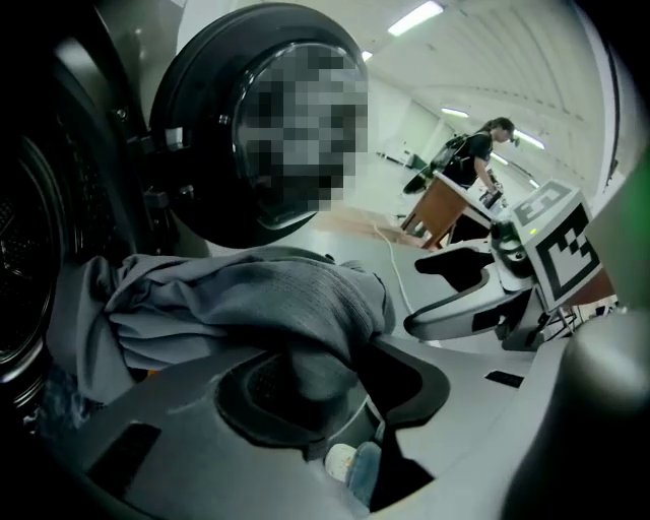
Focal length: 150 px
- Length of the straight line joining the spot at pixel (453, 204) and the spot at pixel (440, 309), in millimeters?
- That's roughly 1072 mm.
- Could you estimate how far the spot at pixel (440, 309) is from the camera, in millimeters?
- Looks like 108 mm.
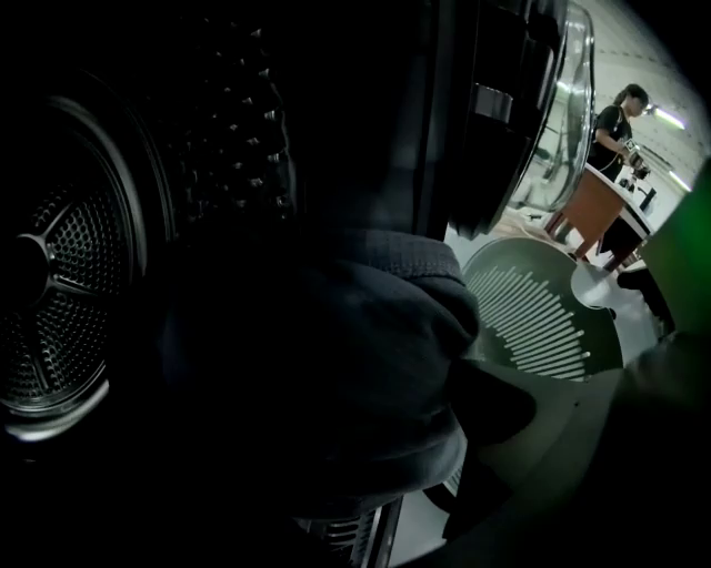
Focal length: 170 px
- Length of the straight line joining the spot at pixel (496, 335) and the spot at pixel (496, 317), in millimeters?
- That's roughly 64 mm.
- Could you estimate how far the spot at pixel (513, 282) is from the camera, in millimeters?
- Looks like 245 mm.
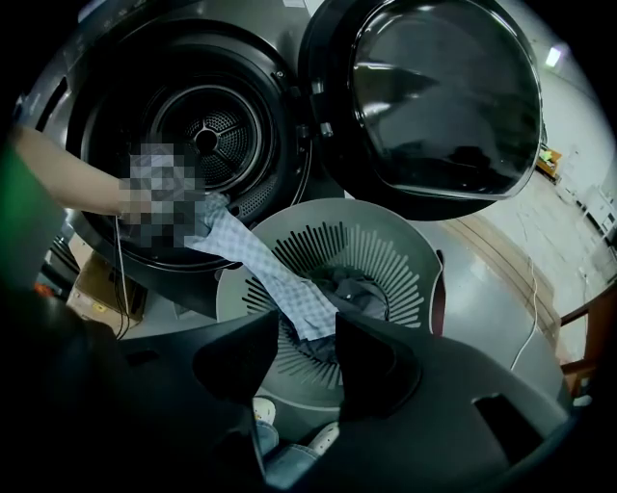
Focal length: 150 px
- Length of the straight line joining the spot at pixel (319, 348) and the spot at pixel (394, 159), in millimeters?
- That's roughly 398 mm.
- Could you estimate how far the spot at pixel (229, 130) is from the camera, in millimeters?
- Looks like 481 mm.
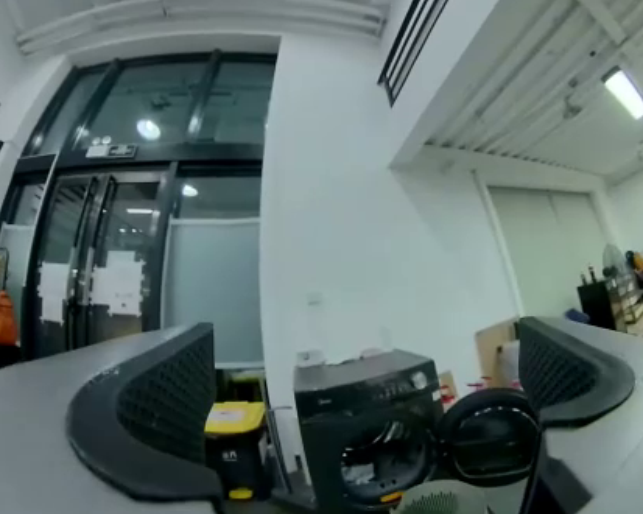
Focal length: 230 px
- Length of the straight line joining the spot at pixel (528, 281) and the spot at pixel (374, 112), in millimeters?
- That's roughly 2764 mm.
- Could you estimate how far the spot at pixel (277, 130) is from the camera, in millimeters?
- Looks like 2071 mm.
